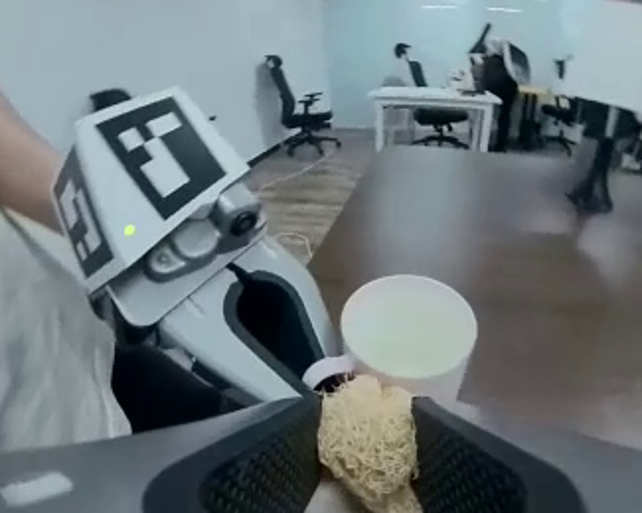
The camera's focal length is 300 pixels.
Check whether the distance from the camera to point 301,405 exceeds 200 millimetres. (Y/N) N
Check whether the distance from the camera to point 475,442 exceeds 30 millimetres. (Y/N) Y
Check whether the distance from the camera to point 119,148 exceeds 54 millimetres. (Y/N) Y
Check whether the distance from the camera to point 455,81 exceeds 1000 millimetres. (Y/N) Y
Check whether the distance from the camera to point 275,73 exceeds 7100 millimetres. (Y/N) N
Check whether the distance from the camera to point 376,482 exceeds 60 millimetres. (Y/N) Y
